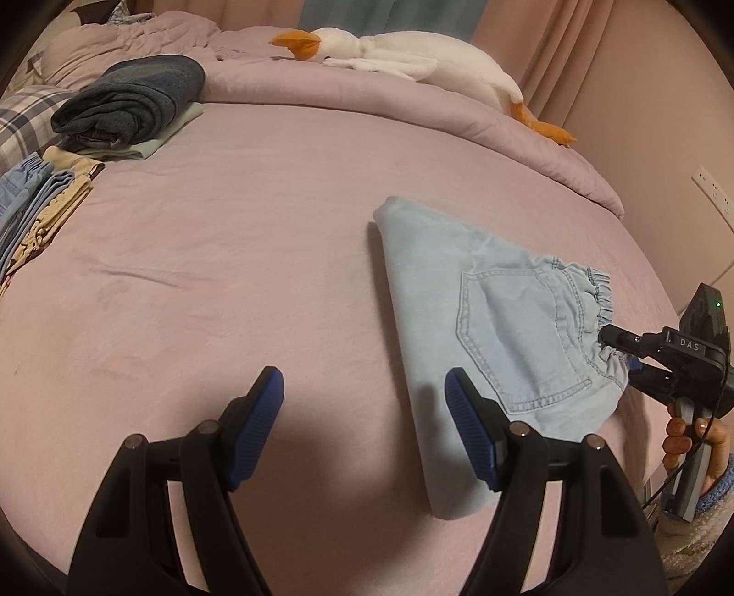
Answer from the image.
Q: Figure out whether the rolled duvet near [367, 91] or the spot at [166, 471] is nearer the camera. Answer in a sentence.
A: The nearer to the camera, of the spot at [166, 471] and the rolled duvet near [367, 91], is the spot at [166, 471].
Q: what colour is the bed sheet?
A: The bed sheet is pink.
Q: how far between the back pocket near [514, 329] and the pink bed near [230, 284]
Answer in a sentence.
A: The distance separating the back pocket near [514, 329] and the pink bed near [230, 284] is roughly 18.3 centimeters.
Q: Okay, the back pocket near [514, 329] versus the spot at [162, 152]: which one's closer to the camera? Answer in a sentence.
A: Between the back pocket near [514, 329] and the spot at [162, 152], the lens is nearest to the back pocket near [514, 329].
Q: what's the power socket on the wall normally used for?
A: plugging in electrical devices
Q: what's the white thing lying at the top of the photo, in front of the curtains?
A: a plush goose or duck
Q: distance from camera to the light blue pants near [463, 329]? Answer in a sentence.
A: In this image, the depth of the light blue pants near [463, 329] is roughly 15.4 centimeters.
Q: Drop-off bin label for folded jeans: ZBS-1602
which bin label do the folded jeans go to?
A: ZBS-1602
